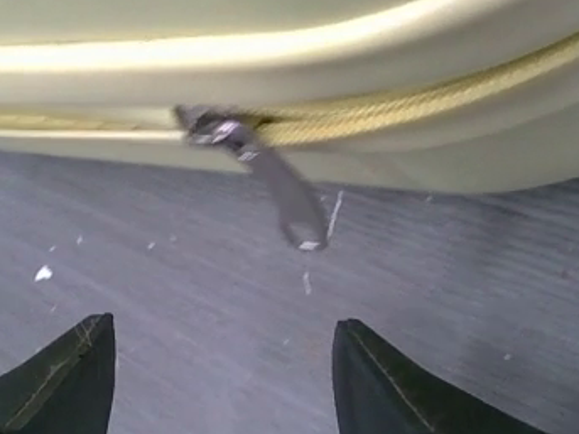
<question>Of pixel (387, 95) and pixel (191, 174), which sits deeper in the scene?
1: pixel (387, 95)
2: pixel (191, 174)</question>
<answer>2</answer>
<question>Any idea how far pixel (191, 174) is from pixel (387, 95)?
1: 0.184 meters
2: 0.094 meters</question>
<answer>1</answer>
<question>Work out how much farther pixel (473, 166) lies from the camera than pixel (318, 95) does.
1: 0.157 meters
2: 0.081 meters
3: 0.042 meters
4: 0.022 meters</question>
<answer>3</answer>
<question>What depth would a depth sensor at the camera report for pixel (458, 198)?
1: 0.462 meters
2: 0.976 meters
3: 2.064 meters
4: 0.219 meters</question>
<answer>4</answer>
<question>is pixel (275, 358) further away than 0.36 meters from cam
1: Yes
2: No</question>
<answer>2</answer>
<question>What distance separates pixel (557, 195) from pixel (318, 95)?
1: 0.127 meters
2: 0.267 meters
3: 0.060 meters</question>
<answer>1</answer>
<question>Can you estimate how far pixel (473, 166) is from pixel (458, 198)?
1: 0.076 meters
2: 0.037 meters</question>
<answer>1</answer>
